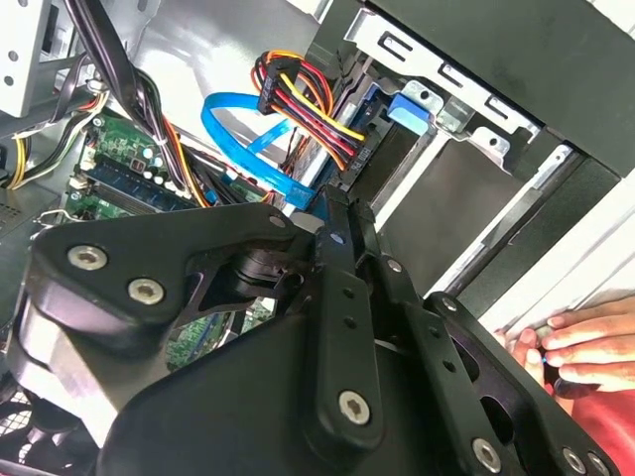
The point at (383, 306) is how far from the camera?
0.113 meters
Estimate how far from the lens the point at (199, 176) is.
0.272 meters
Would the point at (454, 157) be farther from the viewpoint than the point at (556, 437)? Reply YES or NO.
YES
Distance of the point at (570, 420) from the lens?
0.093 meters
